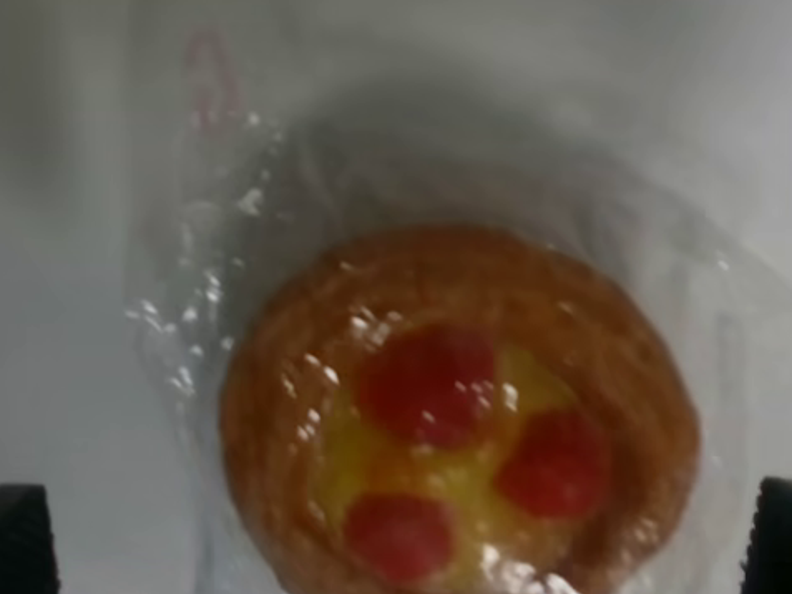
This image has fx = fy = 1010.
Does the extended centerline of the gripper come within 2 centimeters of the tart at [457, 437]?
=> yes
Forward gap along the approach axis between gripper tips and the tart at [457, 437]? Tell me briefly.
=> Roughly 2.4 centimeters.
